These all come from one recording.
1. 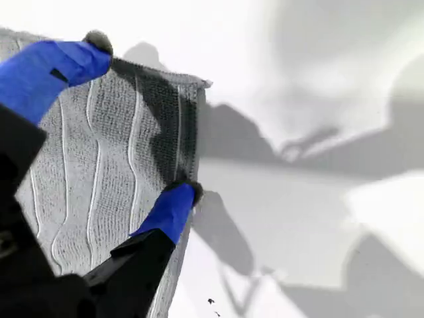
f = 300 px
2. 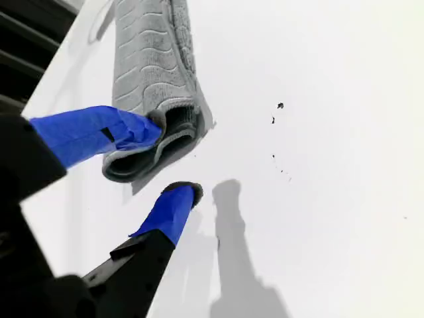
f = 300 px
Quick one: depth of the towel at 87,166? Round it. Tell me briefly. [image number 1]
It's about 7 inches away.
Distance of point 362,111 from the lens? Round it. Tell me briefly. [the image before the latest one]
Depth: 5 inches.
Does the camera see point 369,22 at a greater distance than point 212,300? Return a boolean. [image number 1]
false
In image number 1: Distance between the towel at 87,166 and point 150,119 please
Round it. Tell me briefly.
About 2 inches.
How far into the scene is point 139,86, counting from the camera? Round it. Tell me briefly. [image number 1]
6 inches or so.
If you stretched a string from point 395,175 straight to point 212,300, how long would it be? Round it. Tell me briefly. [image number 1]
It's about 5 inches.
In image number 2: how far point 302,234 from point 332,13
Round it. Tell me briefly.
4 inches
